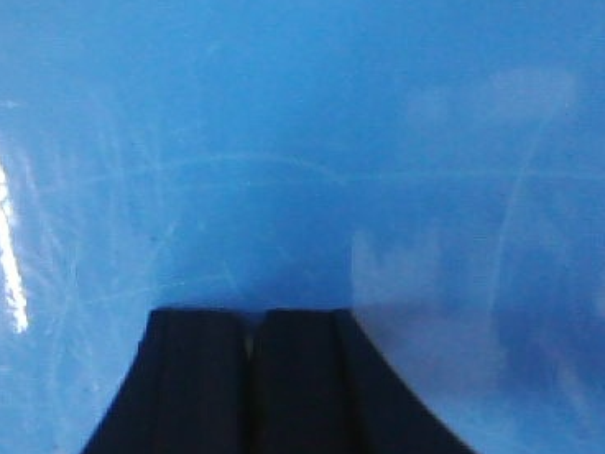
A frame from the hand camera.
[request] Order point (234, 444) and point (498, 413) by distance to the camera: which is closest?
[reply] Point (234, 444).
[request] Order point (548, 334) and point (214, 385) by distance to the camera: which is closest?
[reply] Point (214, 385).
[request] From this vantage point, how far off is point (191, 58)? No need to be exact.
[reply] About 10 cm.
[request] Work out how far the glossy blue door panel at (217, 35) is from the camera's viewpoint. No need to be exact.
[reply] About 10 cm.
